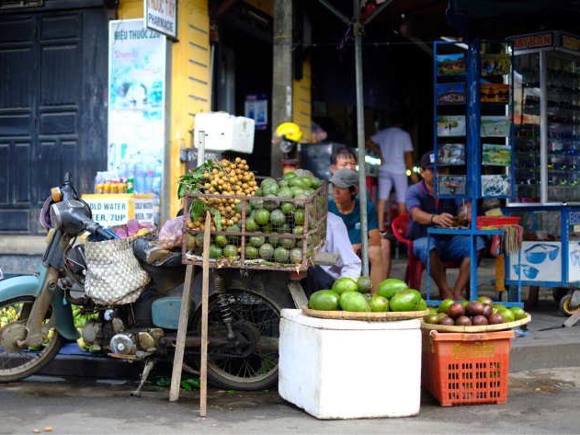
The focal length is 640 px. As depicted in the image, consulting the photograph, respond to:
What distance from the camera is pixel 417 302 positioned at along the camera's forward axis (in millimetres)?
3914

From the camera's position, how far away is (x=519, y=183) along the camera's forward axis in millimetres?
6657

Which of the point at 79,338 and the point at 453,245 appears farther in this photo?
the point at 453,245

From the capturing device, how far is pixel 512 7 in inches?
207

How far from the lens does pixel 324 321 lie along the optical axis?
3811 millimetres

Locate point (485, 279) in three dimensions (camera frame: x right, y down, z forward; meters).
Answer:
(2.76, 0.87, 8.95)

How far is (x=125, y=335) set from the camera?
174 inches

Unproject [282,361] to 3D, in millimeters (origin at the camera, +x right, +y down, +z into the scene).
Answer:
(-48, 945, 4185)

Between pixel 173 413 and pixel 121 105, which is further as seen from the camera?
pixel 121 105

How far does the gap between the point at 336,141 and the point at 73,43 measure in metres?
4.66

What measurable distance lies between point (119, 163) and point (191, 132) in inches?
38.8

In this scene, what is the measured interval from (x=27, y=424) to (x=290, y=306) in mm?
1784

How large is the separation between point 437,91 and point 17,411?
14.4 ft

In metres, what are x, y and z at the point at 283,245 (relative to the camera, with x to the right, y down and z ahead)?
(-0.04, 0.18, 4.09)

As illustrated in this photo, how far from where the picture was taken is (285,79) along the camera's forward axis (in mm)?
7385

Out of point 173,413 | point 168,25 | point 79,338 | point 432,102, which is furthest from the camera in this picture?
point 432,102

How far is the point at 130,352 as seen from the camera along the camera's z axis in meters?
4.41

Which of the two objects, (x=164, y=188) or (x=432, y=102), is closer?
(x=164, y=188)

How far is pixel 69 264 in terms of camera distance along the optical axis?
464 centimetres

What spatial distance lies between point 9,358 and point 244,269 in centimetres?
217

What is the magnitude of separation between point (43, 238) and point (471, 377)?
6147mm

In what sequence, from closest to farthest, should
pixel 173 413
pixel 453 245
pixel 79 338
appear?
pixel 173 413, pixel 79 338, pixel 453 245

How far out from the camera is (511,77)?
6.03 meters
